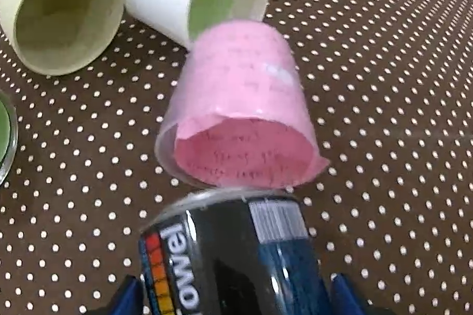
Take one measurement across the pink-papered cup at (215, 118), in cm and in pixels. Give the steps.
True size ~ 6.5 cm
Edges: (157, 138), (302, 90)
Size in the image = sqrt((302 - 157)**2 + (138 - 90)**2) = 153 px
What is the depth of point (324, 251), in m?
0.159
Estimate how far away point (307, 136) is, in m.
0.121
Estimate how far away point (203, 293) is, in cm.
8.7
